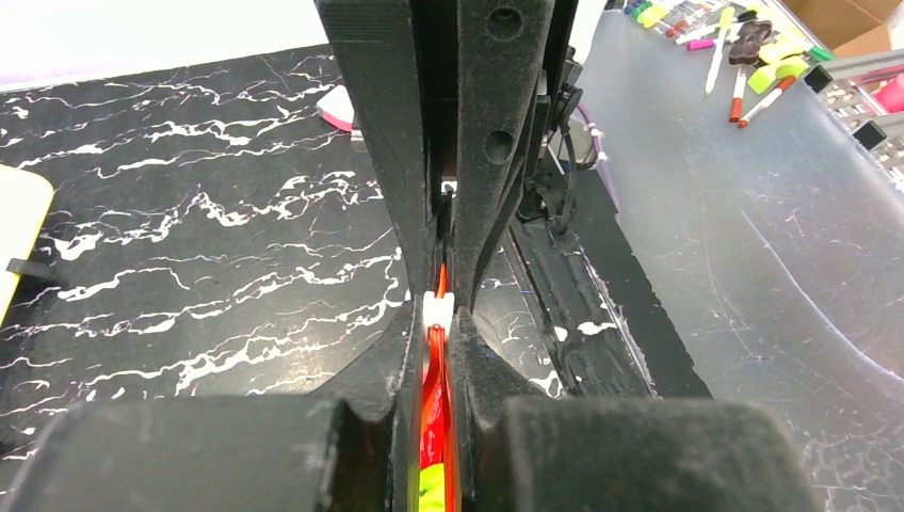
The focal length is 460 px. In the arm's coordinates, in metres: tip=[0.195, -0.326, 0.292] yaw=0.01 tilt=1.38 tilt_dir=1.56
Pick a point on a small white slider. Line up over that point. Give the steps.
Small white slider: at (437, 309)
Where the gripper would land: (407, 441)
Gap right in the picture ≈ -0.001 m
Gap up in the picture ≈ -0.002 m
Picture right, in the arm's axes = (cos(yaw), sin(yaw)) = (cos(0.01), sin(0.01)) = (1.000, 0.010)
Picture up, in the arm's axes = (-sin(yaw), cos(yaw)) = (-0.010, 1.000)
Move = gap right * picture right + gap up * picture up = -0.001 * (1.000, 0.010) + (-0.002) * (-0.010, 1.000) = (-0.001, -0.002) m
New position = tip + move = (0.195, -0.326) + (-0.001, -0.002) = (0.194, -0.328) m
Distance to move = sqrt((-0.001)^2 + (-0.002)^2) = 0.002 m
Already lined up (within 0.02 m)? 0.002 < 0.02, so yes
